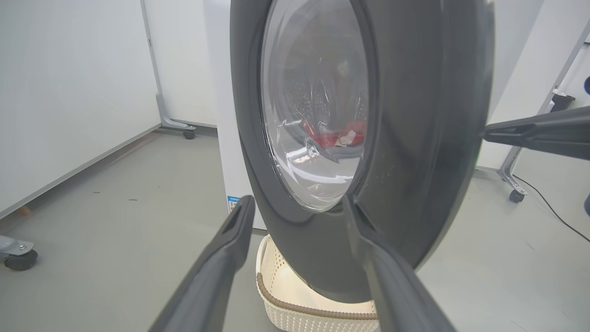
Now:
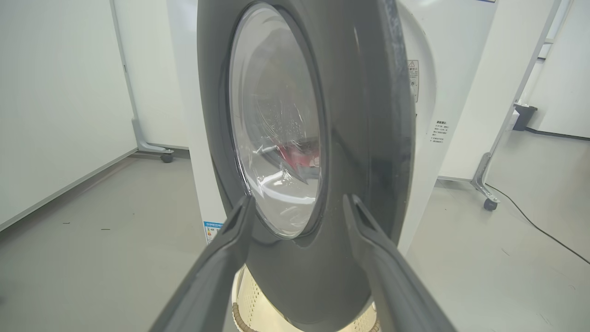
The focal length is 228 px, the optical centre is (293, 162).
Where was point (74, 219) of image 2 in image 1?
[104, 189]
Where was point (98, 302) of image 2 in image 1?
[128, 266]
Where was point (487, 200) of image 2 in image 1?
[514, 191]
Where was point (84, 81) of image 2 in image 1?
[110, 55]
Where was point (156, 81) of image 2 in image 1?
[180, 57]
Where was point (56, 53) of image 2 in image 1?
[84, 26]
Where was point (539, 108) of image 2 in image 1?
[577, 97]
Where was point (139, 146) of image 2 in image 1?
[162, 122]
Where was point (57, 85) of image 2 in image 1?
[86, 58]
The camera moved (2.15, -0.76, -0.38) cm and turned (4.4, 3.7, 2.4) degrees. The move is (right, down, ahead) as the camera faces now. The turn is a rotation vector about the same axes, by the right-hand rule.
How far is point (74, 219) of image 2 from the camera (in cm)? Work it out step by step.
Same point in image 1: (104, 189)
Lens distortion: too large to triangulate
Depth by eye: about 74.5 cm
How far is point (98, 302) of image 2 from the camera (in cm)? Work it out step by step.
Same point in image 1: (128, 266)
Lens distortion: too large to triangulate
Depth by eye: about 50.3 cm
